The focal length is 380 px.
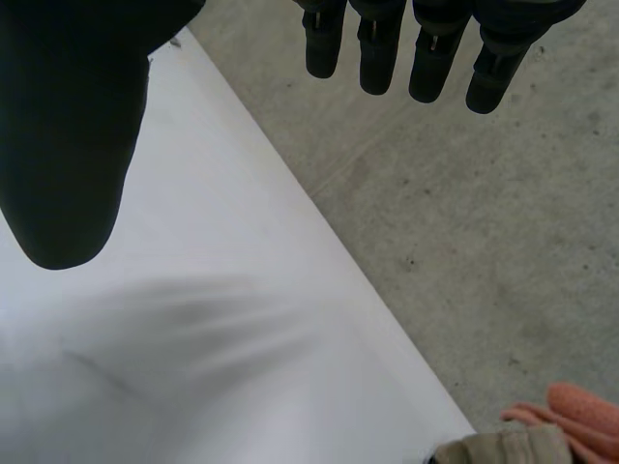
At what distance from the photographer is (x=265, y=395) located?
10.14 inches

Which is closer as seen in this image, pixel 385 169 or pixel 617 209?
pixel 617 209

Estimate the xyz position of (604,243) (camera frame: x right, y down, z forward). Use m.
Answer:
(0.402, 0.019, 0.510)

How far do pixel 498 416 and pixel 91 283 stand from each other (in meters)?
0.575

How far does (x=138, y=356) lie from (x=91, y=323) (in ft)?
0.098

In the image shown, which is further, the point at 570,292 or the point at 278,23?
the point at 278,23

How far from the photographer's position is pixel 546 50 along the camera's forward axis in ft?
1.837

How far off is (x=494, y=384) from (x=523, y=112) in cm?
40.6

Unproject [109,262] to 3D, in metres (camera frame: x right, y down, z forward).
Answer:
(-0.119, 0.020, 0.230)

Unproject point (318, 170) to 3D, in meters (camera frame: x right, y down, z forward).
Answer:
(0.023, -0.109, 0.715)

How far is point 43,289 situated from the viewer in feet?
0.613

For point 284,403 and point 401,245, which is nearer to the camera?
point 284,403

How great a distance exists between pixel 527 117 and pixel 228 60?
608 mm

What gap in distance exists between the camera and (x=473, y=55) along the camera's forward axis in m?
0.607

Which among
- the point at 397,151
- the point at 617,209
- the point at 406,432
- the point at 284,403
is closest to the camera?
the point at 284,403

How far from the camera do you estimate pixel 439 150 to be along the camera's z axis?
24.35 inches

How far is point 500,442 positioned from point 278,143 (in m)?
0.640

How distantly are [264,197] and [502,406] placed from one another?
0.455 m

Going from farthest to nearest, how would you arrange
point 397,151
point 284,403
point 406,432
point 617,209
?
point 397,151, point 617,209, point 406,432, point 284,403

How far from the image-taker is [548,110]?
552mm

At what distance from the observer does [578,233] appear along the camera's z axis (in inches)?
20.59

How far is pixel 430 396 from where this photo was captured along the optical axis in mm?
509

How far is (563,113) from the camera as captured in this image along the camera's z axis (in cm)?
54.4
